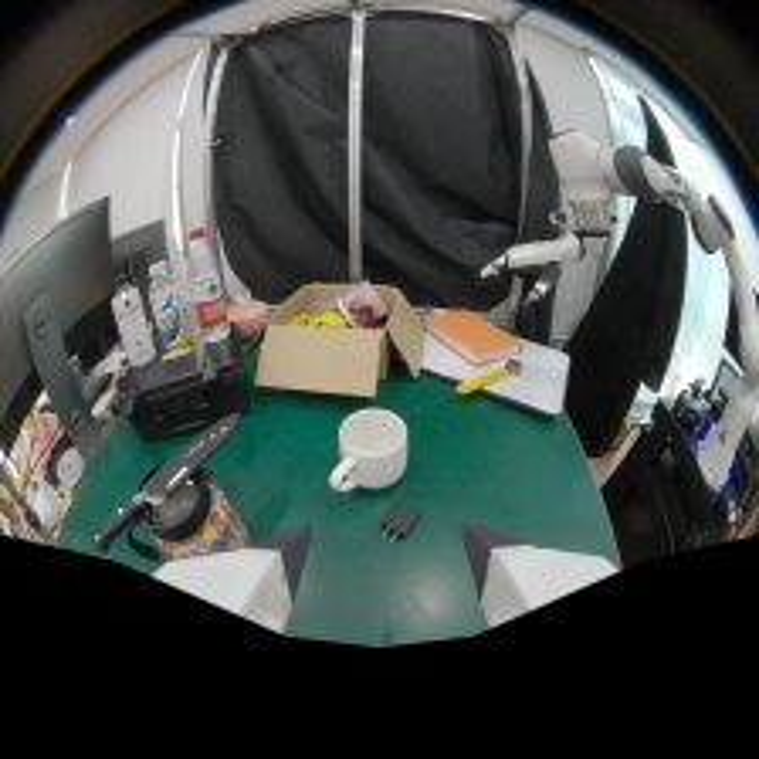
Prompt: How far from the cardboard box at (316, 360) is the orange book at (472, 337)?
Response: 371 mm

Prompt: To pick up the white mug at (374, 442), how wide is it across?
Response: 80 mm

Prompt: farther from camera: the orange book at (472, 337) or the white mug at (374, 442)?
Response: The orange book

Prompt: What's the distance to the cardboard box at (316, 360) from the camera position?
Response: 531 mm

